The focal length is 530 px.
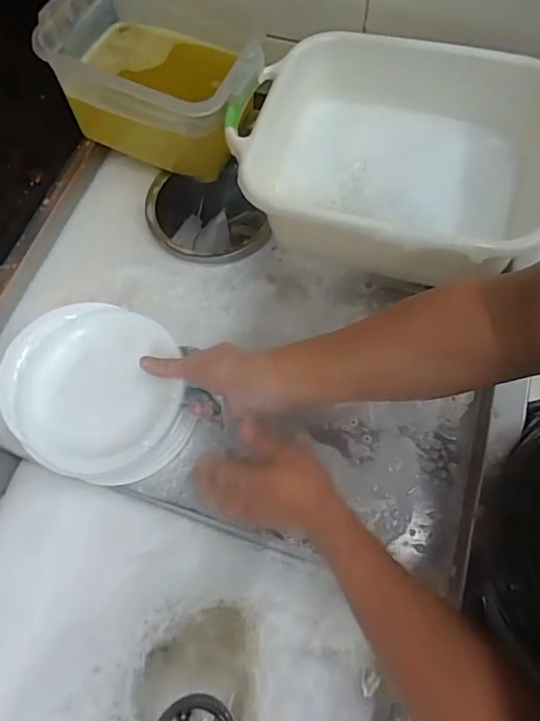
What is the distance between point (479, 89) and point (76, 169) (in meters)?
0.583

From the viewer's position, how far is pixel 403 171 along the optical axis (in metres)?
0.721

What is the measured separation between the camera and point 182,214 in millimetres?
1018

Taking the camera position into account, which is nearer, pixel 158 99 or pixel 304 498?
pixel 304 498

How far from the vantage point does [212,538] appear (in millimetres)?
697

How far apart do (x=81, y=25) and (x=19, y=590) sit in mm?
746

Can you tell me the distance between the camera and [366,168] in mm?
719

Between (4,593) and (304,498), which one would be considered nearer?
(304,498)

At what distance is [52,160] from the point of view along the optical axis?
87.4 centimetres

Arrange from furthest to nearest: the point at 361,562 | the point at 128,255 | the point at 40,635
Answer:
the point at 128,255 → the point at 40,635 → the point at 361,562

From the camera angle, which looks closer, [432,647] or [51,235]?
[432,647]

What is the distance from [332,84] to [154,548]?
66.1cm

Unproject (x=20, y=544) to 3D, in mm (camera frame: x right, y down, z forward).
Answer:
(-320, 235, 690)

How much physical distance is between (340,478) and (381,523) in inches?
2.71

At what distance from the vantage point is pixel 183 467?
2.115 ft

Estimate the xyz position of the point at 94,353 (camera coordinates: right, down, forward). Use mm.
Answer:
(-206, -9, 623)

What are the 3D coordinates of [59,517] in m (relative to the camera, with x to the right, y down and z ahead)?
(-0.273, 0.204, 0.696)

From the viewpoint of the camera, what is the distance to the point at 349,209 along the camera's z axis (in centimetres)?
70.0

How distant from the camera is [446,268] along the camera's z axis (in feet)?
2.146

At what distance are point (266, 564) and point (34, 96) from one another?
77.3 cm

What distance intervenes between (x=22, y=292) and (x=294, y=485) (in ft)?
1.567

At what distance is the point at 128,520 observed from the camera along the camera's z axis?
69.8 cm

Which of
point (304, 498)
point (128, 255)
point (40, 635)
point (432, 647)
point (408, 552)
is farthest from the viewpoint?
point (128, 255)
